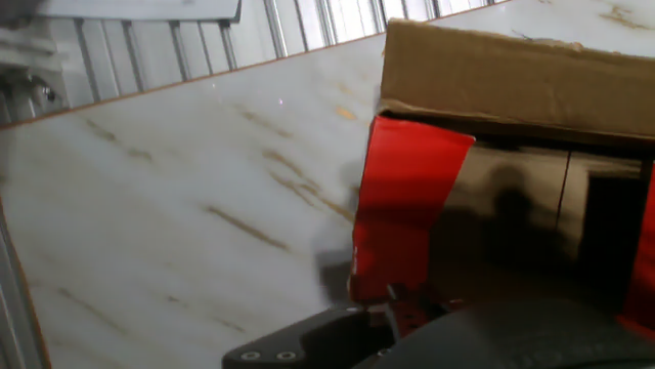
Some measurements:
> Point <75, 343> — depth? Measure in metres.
0.47 metres
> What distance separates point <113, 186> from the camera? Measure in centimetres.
44 centimetres
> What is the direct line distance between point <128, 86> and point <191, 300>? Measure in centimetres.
21 centimetres
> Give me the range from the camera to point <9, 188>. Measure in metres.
0.45 metres
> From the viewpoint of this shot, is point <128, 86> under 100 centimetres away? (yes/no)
Yes
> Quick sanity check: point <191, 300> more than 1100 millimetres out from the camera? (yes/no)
No
